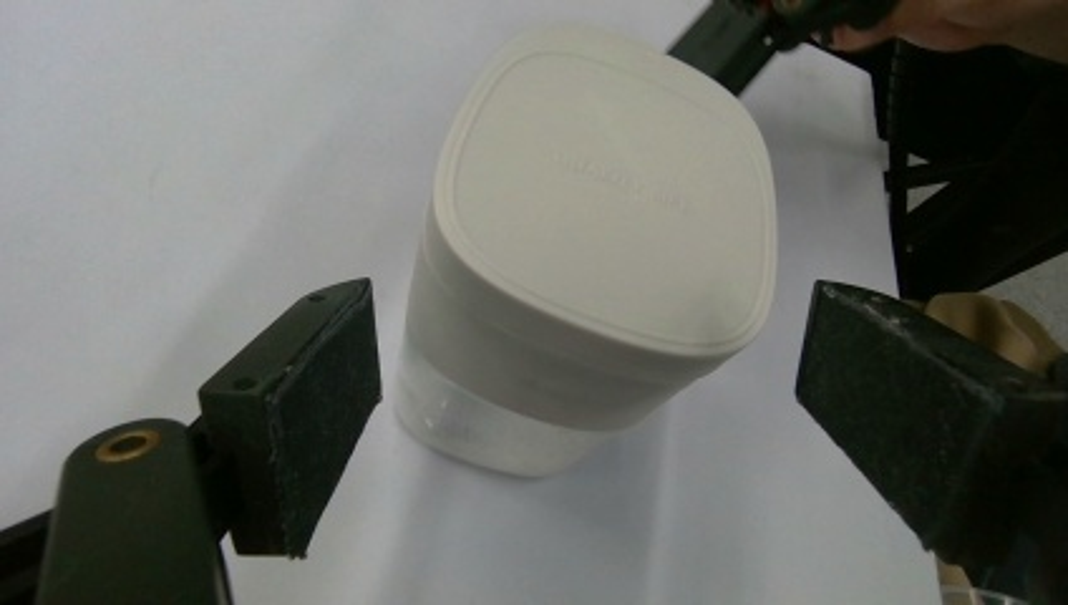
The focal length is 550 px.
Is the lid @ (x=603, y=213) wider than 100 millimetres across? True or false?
false
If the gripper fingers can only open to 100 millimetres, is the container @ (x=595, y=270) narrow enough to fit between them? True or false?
true
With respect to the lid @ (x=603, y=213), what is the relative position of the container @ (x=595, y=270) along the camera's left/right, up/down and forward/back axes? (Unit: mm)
left 2, then down 12, then back 7
